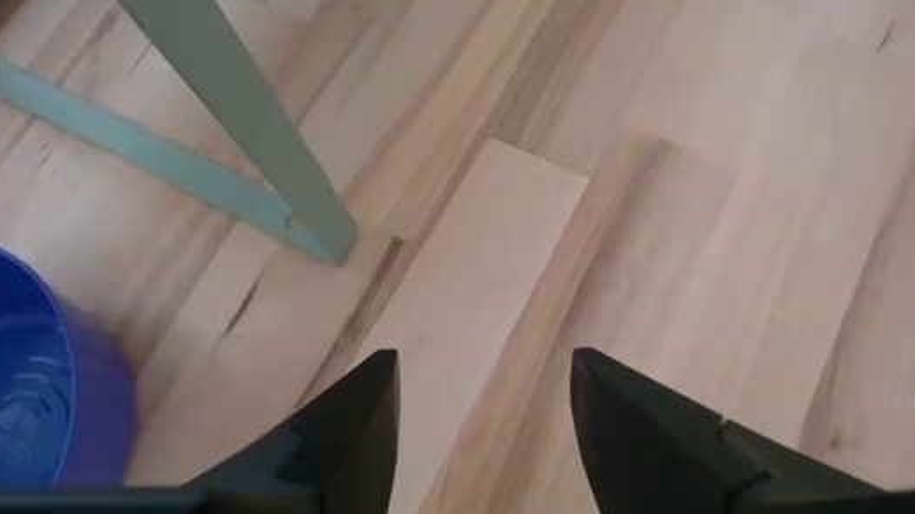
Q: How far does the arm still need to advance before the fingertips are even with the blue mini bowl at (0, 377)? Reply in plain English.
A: The along-axis distance from the fingertips to the blue mini bowl at (0, 377) works out to 8.9 centimeters.
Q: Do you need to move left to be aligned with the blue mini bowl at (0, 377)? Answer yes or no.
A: yes
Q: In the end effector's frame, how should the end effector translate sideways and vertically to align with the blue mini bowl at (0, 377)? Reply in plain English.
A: In the gripper's frame, pointing the fingers straight at the blue mini bowl at (0, 377) calls for a shift of 17.4 centimeters to the left and 5.0 centimeters down.
